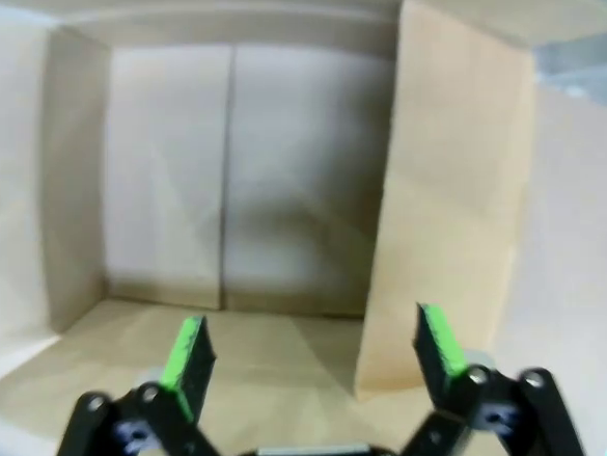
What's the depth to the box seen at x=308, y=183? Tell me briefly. Depth: 13.4 inches.
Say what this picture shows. A gripper with two black, green-tipped fingers is held over an open, empty cardboard box.
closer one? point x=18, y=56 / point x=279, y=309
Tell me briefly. I'd say point x=18, y=56.
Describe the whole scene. The camera looks into an open brown cardboard box with nothing visible inside, and a tan cardboard flap stands out on the right. Two black gripper fingers with bright green pads reach in from the bottom of the view. The image is rather blurry, with a pale surface visible at the right.
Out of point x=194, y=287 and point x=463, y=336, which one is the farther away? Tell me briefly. Looks like point x=194, y=287.
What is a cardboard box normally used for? Storing or shipping things
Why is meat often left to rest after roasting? Resting helps the meat keep its juices when it is cut.
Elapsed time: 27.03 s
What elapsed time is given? 27.03 s
